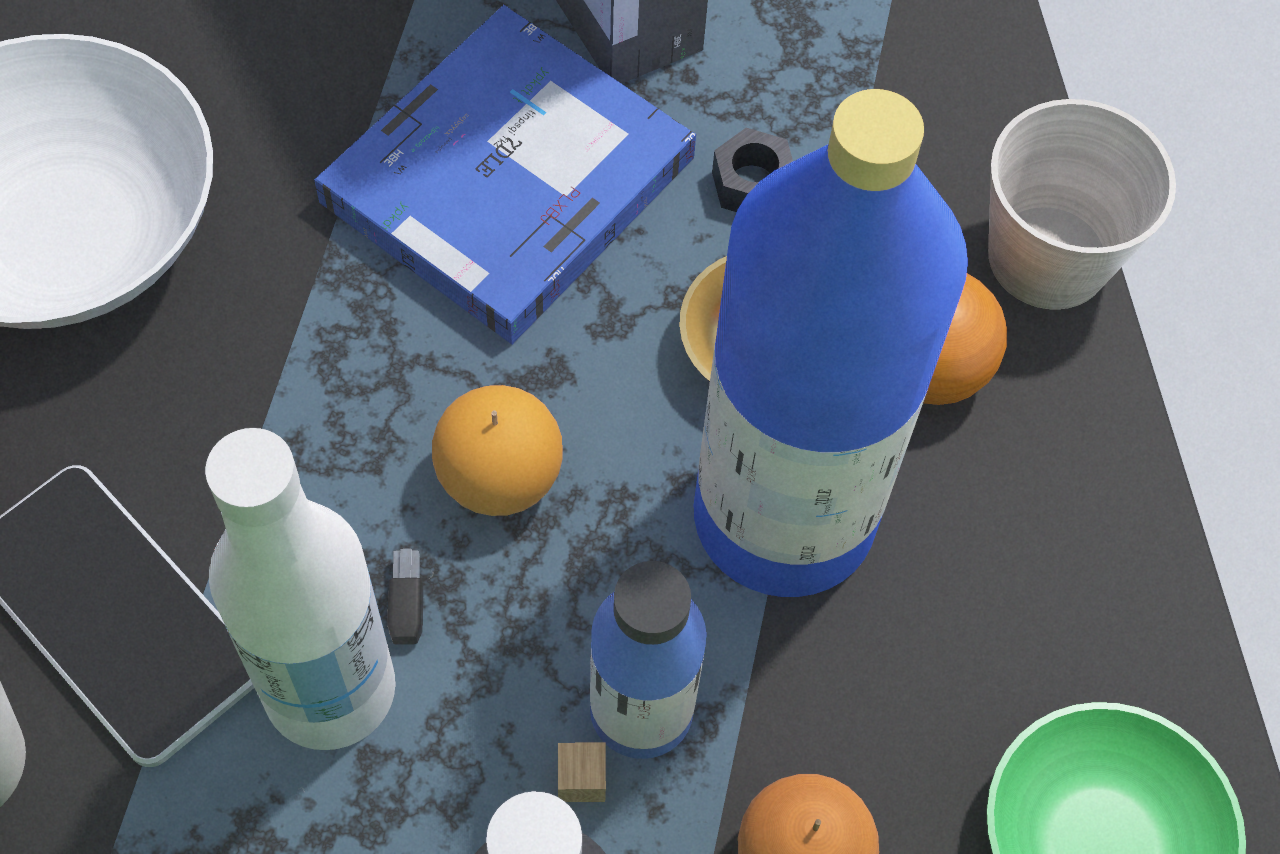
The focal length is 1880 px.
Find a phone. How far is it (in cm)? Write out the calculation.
Position in the image: (116, 616)
Endpoints: (53, 665), (173, 562)
Size in the image = sqrt((173 - 53)**2 + (665 - 562)**2) = 158 px
Actual size ~ 6.9 cm
Distance = focal length * actual size / size in the image = 1880 * 6.9 / 158 = 82.1 cm
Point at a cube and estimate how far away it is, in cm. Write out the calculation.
Position in the image: (581, 772)
Endpoints: (582, 743), (582, 801)
Size in the image = 801 - 743 = 58 px
Actual size ~ 2.5 cm
Distance = focal length * actual size / size in the image = 1880 * 2.5 / 58 = 81.0 cm
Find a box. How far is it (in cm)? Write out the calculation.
Position in the image: (506, 172)
Endpoints: (407, 267), (599, 70)
Size in the image = sqrt((599 - 407)**2 + (267 - 70)**2) = 275 px
Actual size ~ 14.8 cm
Distance = focal length * actual size / size in the image = 1880 * 14.8 / 275 = 101.2 cm
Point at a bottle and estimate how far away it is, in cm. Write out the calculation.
Position in the image: (296, 597)
Endpoints: (222, 619), (363, 556)
Size in the image = sqrt((363 - 222)**2 + (619 - 556)**2) = 154 px
Actual size ~ 5.8 cm
Distance = focal length * actual size / size in the image = 1880 * 5.8 / 154 = 70.8 cm
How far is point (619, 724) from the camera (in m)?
0.805
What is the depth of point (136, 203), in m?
0.960
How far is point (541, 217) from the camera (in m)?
0.941
